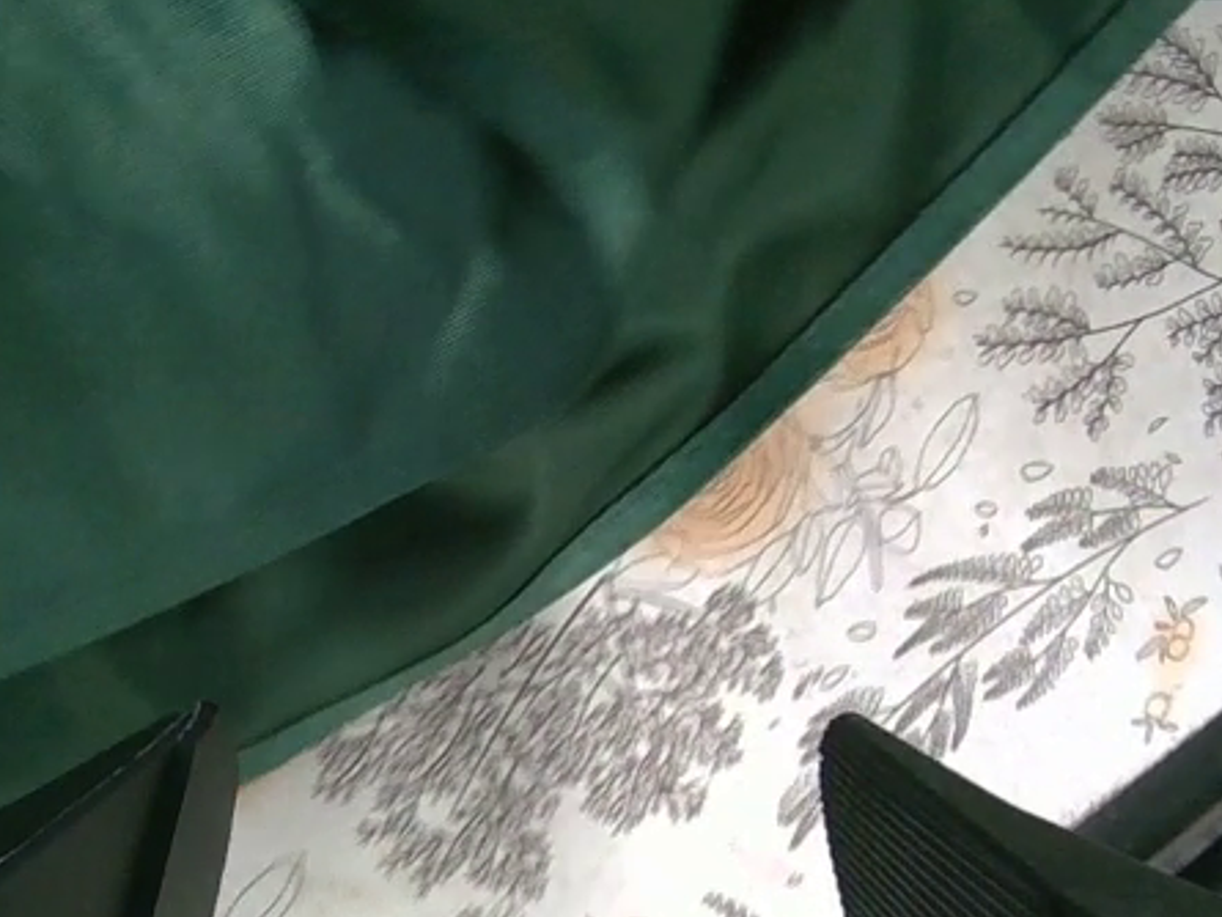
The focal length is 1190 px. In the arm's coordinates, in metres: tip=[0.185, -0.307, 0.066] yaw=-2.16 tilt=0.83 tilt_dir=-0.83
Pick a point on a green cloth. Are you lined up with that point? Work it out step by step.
Green cloth: at (130, 292)
Spot straight below the gripper: (443, 666)
Error right in the image ≈ -0.050 m
Error up in the image ≈ 0.060 m
Image right, in the arm's axes = (cos(yaw), sin(yaw)) = (cos(-2.16), sin(-2.16)) = (-0.556, -0.831)
Image up, in the arm's axes = (-sin(yaw), cos(yaw)) = (0.831, -0.556)
Move = error right · image right + error up · image up = -0.050 · (-0.556, -0.831) + 0.060 · (0.831, -0.556) = (0.078, 0.008) m
Target = tip + move = (0.185, -0.307) + (0.078, 0.008) = (0.263, -0.299) m
Distance to move = √(0.078² + 0.008²) = 0.078 m
Lined up (within 0.02 m)? 0.078 ≥ 0.02, so no
